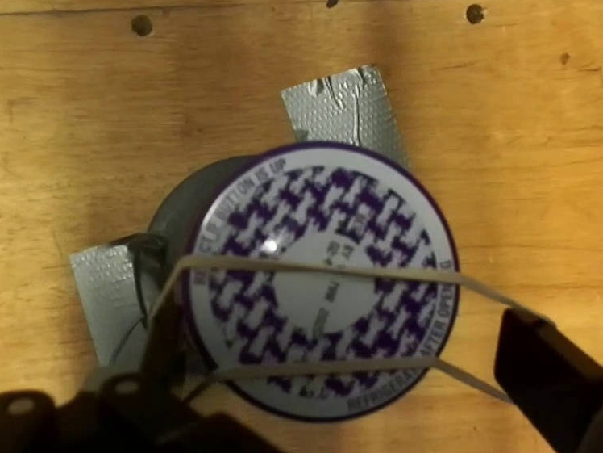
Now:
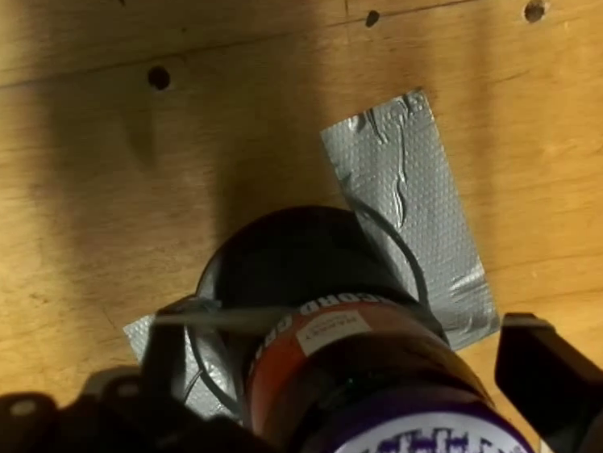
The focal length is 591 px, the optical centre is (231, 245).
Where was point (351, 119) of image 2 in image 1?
[311, 83]
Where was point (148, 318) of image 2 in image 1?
[97, 249]
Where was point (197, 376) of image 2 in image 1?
[137, 321]
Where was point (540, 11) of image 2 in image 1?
[480, 16]
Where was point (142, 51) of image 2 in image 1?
[130, 1]
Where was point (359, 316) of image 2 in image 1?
moved
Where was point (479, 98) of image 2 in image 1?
[428, 80]
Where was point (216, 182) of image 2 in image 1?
[181, 123]
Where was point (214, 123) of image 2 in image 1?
[185, 70]
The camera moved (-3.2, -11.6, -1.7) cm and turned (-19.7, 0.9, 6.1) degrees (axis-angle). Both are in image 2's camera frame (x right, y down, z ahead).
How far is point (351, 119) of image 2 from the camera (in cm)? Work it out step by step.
Match in image 1: (311, 83)
Lens distortion: small
With the camera's turn undone = (311, 83) rotated by (19.7, -0.9, -6.1) degrees = (282, -177)
Parallax in y = -177 - 119 = -296 px
Pixels from centre = -177 - 245 = -422 px
Depth = (focal length * move down - pixels from centre * move ahead) / parallax = (591 * (-11.6) - (-422) * (-1.7)) / (-296) = (-6855.6 - 717.4) / (-296) = -7573 / (-296) = 25.6 cm
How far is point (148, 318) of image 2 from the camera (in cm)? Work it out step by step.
Match in image 1: (97, 249)
Lens distortion: small
With the camera's turn undone = (97, 249) rotated by (19.7, -0.9, -6.1) degrees = (69, 54)
Parallax in y = 54 - 318 = -264 px
Pixels from centre = 54 - 245 = -191 px
Depth = (focal length * move down - pixels from centre * move ahead) / parallax = (591 * (-11.6) - (-191) * (-1.7)) / (-264) = (-6855.6 - 324.7) / (-264) = -7180.3 / (-264) = 27.2 cm
